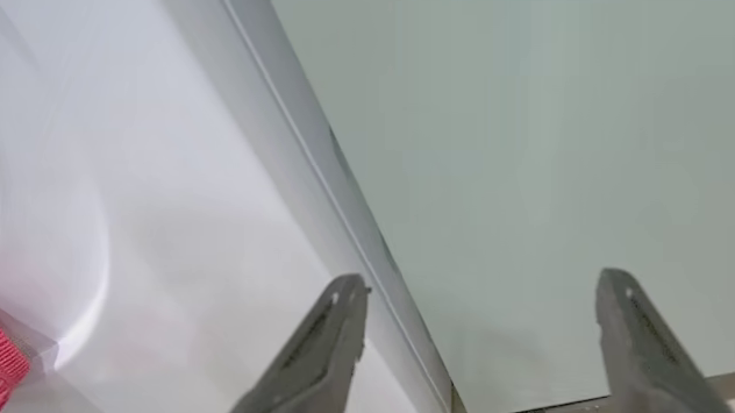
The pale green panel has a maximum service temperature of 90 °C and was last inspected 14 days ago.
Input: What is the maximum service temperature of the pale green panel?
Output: 90 °C
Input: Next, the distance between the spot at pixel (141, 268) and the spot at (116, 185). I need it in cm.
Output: 6.2
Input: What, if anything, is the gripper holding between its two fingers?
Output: The gripper is not holding anything between its fingers.
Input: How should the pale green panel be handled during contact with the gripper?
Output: Gently, to avoid scratching it.
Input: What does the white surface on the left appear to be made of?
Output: It appears to be made of smooth plastic or coated metal.
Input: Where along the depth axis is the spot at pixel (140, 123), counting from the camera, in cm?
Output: 28.4
